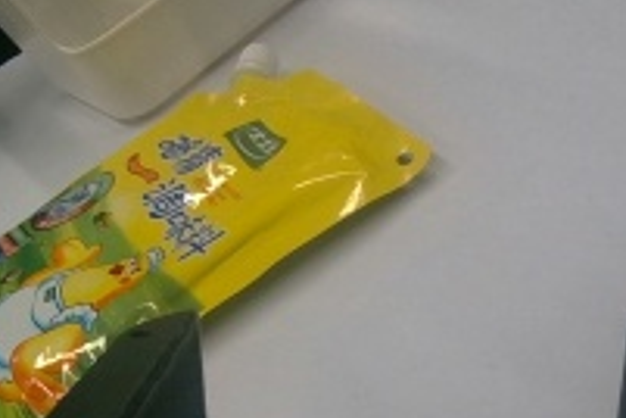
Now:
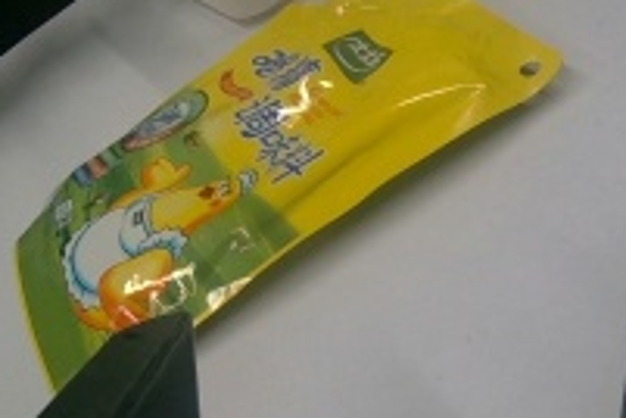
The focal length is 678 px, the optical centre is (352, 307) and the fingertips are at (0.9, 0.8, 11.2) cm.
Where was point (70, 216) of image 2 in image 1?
out of view
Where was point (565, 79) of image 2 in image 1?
[435, 166]
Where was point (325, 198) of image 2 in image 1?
[226, 274]
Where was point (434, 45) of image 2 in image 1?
[322, 135]
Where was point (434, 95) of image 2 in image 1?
[323, 179]
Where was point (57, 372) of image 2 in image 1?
out of view
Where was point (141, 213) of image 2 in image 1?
[53, 290]
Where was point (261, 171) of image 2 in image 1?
[167, 250]
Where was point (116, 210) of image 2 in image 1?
[27, 287]
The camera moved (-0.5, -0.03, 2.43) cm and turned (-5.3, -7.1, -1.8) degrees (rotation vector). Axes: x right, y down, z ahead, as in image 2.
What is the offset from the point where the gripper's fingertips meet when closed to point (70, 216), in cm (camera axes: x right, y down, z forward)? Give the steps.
Same point in image 1: out of view, so can't triangulate
Depth: about 26.2 cm
Right of the camera = (x - centre x) * depth / focal length = (70 - 352) * 26.2 / 678 = -10.9 cm
Down from the camera = (y - centre y) * depth / focal length = (216 - 307) * 26.2 / 678 = -3.5 cm
From the fingertips = (right, down, depth) - fingertips = (-10.9, -3.5, 26.2) - (0.9, 0.8, 11.2) = (-11.8, -4.3, 15.0) cm
Would the fingertips close on that exact spot? no
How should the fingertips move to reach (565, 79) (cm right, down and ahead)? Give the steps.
Same point in image 1: (435, 166)
Lens distortion: small
With the camera's turn undone = (435, 166) rotated by (5.3, 7.1, 1.8) degrees = (531, 99)
Shift in x = 531 - 565 = -34 px
Pixels from centre = 531 - 352 = 179 px
Depth = (focal length * move right - pixels from centre * move ahead) / shift = (678 * (-0.5) - 179 * 2.43) / (-34) = (-339 - 434.97) / (-34) = -773.97 / (-34) = 22.8 cm
Right of the camera = (x - centre x) * depth / focal length = (565 - 352) * 22.8 / 678 = 7.2 cm
Down from the camera = (y - centre y) * depth / focal length = (79 - 307) * 22.8 / 678 = -7.7 cm
From the fingertips = (right, down, depth) - fingertips = (7.2, -7.7, 22.8) - (0.9, 0.8, 11.2) = (6.3, -8.5, 11.6) cm
Would the fingertips close on that exact spot? no
